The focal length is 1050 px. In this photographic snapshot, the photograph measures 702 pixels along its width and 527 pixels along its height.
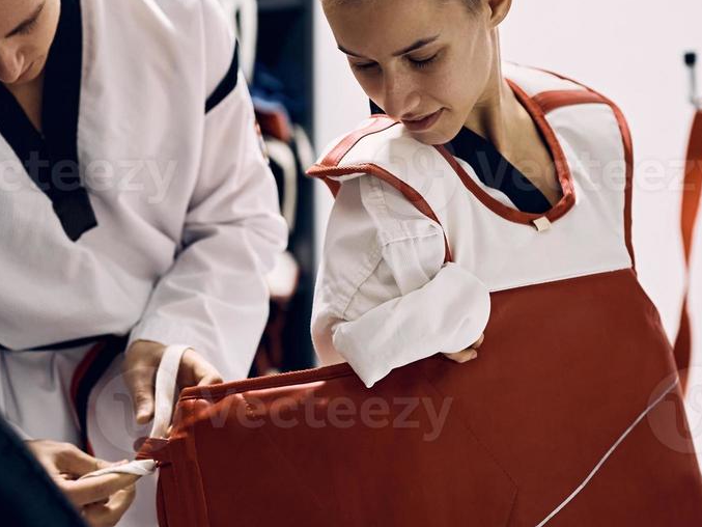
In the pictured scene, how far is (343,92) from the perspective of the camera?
109 inches

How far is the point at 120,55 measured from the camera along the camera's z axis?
4.15ft

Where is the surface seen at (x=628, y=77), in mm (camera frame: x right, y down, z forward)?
(445, -304, 1764)

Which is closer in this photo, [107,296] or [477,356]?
[477,356]

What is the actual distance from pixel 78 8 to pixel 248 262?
1.28 ft

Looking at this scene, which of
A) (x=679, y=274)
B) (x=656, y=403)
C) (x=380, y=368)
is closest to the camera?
(x=380, y=368)

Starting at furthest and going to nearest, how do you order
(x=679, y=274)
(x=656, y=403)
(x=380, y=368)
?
(x=679, y=274), (x=656, y=403), (x=380, y=368)

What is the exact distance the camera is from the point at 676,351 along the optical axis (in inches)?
61.3

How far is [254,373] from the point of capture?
2480 millimetres

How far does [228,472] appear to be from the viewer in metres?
0.92

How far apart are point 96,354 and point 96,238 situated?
0.51 ft

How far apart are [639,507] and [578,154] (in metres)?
0.36

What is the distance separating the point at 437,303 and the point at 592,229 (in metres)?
0.23

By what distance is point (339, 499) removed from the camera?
0.96m

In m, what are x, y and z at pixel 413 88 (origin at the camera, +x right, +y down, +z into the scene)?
(0.06, -0.16, 0.99)

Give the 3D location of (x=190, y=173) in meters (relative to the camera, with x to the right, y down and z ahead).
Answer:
(-0.20, -0.11, 1.32)

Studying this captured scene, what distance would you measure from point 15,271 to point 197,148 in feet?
0.91

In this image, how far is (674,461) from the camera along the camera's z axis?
1.13 metres

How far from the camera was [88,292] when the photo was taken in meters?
1.25

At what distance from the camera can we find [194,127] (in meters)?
1.31

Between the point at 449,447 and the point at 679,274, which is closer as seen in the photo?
the point at 449,447

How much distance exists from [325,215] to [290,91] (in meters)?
0.36

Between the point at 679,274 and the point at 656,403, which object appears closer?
the point at 656,403
